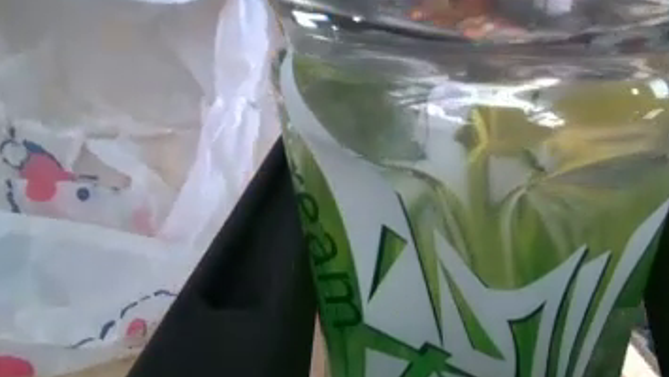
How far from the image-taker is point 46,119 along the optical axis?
365mm

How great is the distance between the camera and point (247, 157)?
0.32 meters

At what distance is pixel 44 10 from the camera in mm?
382

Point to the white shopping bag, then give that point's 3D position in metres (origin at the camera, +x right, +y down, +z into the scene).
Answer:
[0,168], at (-0.151, -0.010, 0.310)

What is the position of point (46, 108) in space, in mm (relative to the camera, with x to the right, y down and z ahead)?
(-160, -46, 373)

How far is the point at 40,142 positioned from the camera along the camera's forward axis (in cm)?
34.4

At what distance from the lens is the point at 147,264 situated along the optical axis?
9.77 inches

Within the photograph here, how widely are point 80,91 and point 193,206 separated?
0.14 metres

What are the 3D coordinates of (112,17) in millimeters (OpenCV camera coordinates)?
(-134, -105, 395)

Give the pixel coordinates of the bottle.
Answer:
(479, 187)

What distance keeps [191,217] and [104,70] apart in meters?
0.15

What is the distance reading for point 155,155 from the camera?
379mm

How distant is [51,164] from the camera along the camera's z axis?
33.6 cm

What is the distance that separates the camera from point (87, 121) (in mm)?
389
